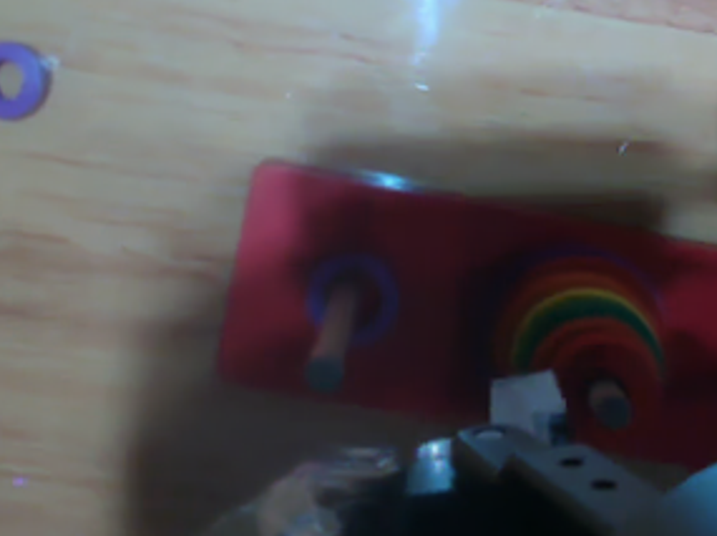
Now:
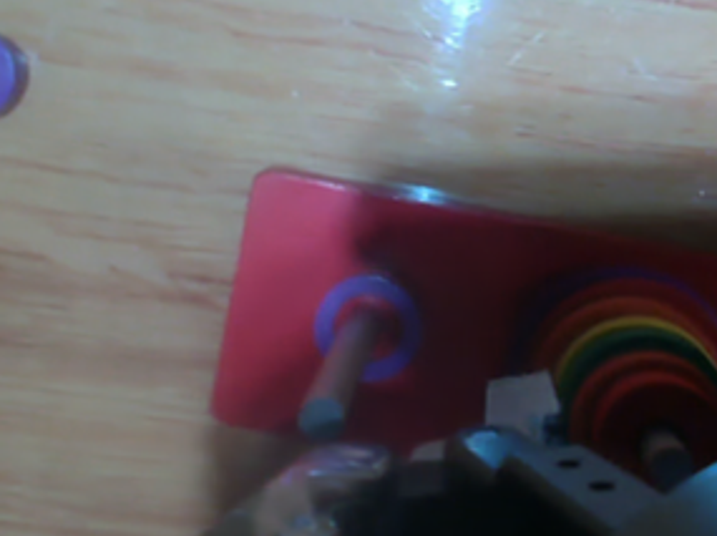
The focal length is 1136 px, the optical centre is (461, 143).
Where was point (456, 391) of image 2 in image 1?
[432, 356]
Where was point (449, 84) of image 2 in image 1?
[422, 87]
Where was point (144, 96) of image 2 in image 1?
[154, 98]
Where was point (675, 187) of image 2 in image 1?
[618, 176]
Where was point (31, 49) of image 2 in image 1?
[54, 57]
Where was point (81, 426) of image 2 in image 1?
[98, 389]
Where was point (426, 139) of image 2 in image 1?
[402, 136]
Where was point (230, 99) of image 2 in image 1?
[230, 101]
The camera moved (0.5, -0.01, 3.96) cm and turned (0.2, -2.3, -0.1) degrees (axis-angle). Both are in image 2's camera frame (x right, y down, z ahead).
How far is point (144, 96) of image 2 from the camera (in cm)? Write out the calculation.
Same point in image 1: (154, 98)
Lens distortion: small
Corrected for the turn = (154, 98) rotated by (-0.2, 2.3, 0.1) degrees = (203, 102)
Disparity in x = 203 - 144 = 59 px
Pixels from centre = 203 - 461 = -258 px
Depth = (focal length * move right - pixels from centre * move ahead) / disparity = (1136 * 0.5 - (-258) * 3.96) / 59 = (568 - (-1021.68)) / 59 = 1589.68 / 59 = 26.9 cm
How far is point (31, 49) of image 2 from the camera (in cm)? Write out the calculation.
Same point in image 1: (54, 57)
Lens distortion: small
Corrected for the turn = (54, 57) rotated by (-0.2, 2.3, 0.1) degrees = (105, 61)
Disparity in x = 105 - 31 = 74 px
Pixels from centre = 105 - 461 = -356 px
Depth = (focal length * move right - pixels from centre * move ahead) / disparity = (1136 * 0.5 - (-356) * 3.96) / 74 = (568 - (-1409.76)) / 74 = 1977.76 / 74 = 26.7 cm
